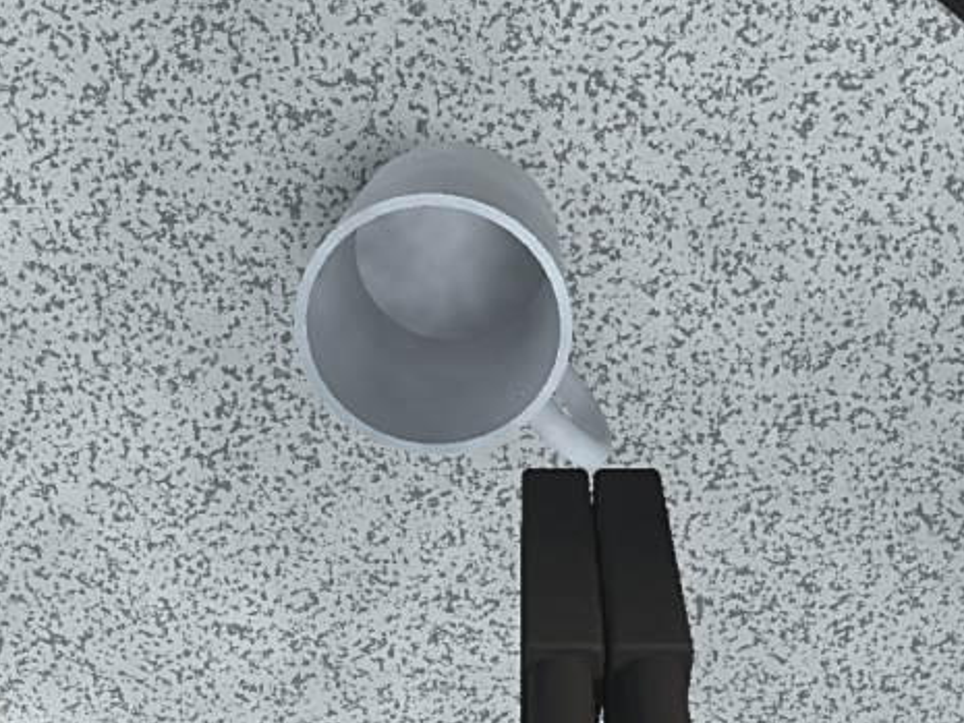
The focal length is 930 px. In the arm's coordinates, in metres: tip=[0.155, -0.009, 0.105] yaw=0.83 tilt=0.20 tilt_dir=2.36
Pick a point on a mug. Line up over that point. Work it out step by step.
Mug: pixel (446, 311)
Spot straight below the gripper: (560, 306)
Gap right in the image ≈ -0.036 m
Gap up in the image ≈ -0.029 m
Image right, in the arm's axes = (cos(yaw), sin(yaw)) = (cos(0.83), sin(0.83)) = (0.675, 0.738)
Image up, in the arm's axes = (-sin(yaw), cos(yaw)) = (-0.738, 0.675)
Move = gap right · image right + gap up · image up = -0.036 · (0.675, 0.738) + (-0.029) · (-0.738, 0.675) = (-0.003, -0.046) m
New position = tip + move = (0.155, -0.009) + (-0.003, -0.046) = (0.152, -0.055) m
Distance to move = √((-0.003)² + (-0.046)²) = 0.046 m
Already lined up (within 0.02 m)? 0.046 ≥ 0.02, so no
